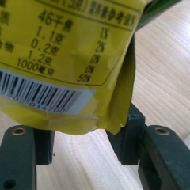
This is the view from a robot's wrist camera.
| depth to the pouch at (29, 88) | 5.1 cm |
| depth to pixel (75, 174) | 13.8 cm |
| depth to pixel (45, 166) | 13.7 cm |
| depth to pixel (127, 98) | 6.9 cm |
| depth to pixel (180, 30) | 29.7 cm |
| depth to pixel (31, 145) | 6.1 cm |
